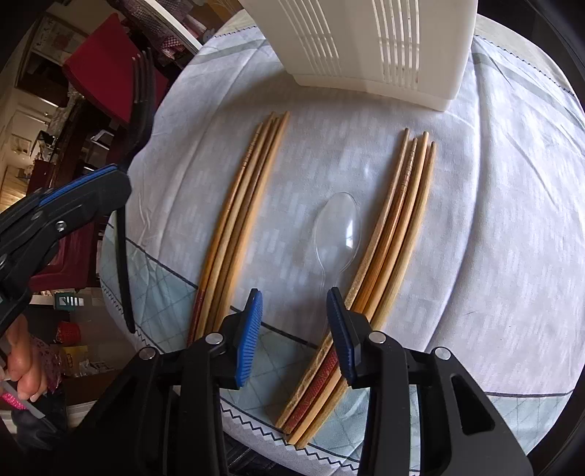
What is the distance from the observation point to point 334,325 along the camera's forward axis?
96 millimetres

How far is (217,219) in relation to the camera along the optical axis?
17.5 cm

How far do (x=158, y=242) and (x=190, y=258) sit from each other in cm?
5.3

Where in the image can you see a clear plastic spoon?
[338, 227]

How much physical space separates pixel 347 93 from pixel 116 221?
184mm

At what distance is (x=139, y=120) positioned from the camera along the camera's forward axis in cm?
7.3

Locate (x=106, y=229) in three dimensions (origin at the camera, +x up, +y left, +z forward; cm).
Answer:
(1.9, 28.0, 25.8)

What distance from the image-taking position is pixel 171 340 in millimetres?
179

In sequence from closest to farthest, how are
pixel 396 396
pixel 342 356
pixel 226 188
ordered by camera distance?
pixel 396 396 → pixel 342 356 → pixel 226 188

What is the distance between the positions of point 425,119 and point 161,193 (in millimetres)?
254

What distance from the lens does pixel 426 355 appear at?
6.9 cm

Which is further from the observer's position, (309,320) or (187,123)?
(187,123)

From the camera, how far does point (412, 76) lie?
0.101 m

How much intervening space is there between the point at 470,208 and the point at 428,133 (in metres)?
0.058

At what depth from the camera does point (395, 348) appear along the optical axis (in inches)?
2.67

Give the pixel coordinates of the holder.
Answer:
[366, 44]

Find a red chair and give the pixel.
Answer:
(99, 62)

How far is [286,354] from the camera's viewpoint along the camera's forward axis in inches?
5.48

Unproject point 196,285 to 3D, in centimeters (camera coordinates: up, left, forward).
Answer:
(-3.6, 7.9, 17.5)

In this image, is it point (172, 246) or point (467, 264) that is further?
point (172, 246)
